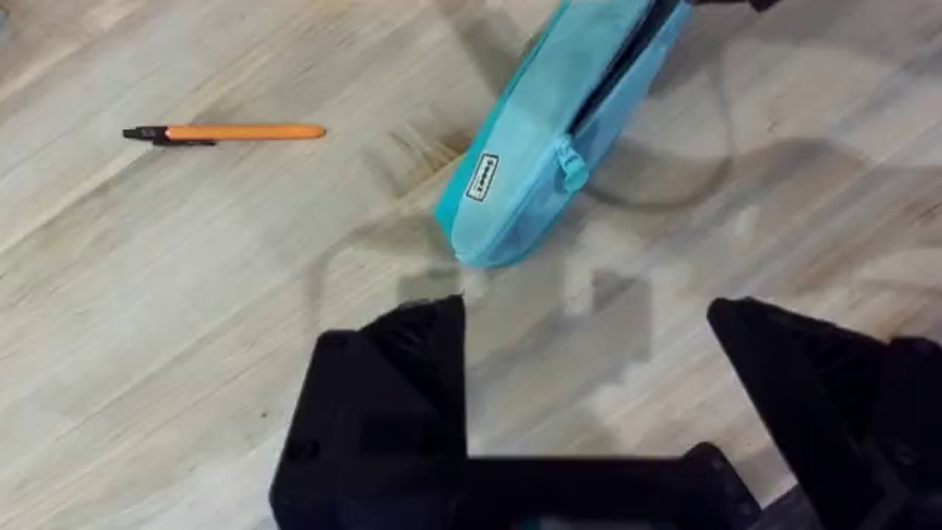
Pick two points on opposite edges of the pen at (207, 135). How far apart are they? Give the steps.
Real span ≈ 14.5 cm
Opposite edges: (124, 135), (321, 135)
Span in the image = 321 − 124 = 197 px
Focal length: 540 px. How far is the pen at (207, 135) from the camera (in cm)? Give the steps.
Distance = focal length × real span ÷ span in the image = 540 × 14.5 ÷ 197 = 39.7 cm
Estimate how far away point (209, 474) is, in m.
0.404
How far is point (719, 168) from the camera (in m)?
0.413
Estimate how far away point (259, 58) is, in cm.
40.2
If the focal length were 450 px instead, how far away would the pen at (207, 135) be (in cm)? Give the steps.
Distance = focal length × real span ÷ span in the image = 450 × 14.5 ÷ 197 = 33.1 cm
